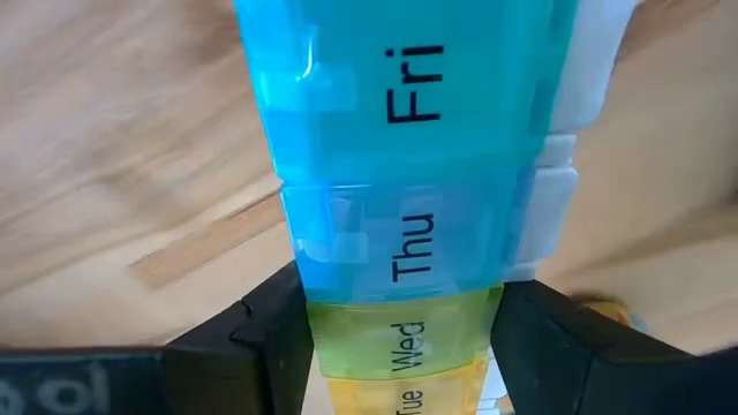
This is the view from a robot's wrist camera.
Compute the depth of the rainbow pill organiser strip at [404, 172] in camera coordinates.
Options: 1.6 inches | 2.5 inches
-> 2.5 inches
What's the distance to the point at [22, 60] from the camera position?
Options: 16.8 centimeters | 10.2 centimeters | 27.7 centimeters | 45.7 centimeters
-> 10.2 centimeters
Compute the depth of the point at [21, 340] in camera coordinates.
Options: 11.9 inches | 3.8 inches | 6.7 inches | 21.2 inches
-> 6.7 inches
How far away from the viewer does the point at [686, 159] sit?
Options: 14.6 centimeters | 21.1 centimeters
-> 14.6 centimeters
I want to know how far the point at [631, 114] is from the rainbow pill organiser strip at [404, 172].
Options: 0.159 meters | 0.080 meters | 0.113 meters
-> 0.113 meters
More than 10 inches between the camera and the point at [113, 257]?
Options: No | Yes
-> No
